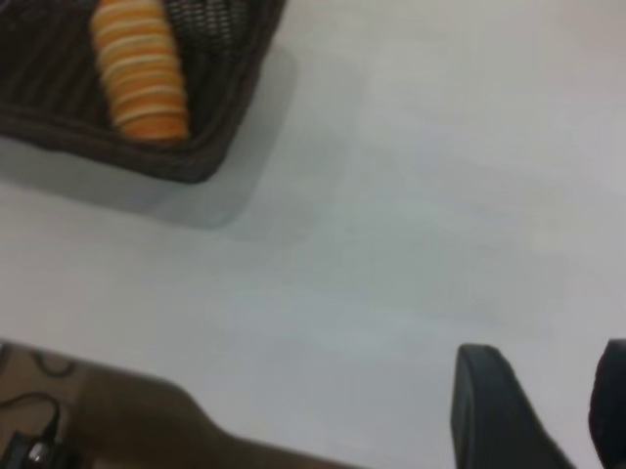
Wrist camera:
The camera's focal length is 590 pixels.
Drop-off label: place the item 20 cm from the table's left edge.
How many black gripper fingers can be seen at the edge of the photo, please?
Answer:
Two
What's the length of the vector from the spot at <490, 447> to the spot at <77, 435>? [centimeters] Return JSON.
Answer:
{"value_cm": 133.7}
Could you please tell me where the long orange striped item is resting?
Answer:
In the dark basket
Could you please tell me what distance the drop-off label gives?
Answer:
The drop-off label gives 20 cm.
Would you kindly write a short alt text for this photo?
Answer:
A striped, bread-like item sits in a dark basket on a white table, with black gripper fingers at the lower right.
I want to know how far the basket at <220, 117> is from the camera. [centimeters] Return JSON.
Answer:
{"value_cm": 40.3}
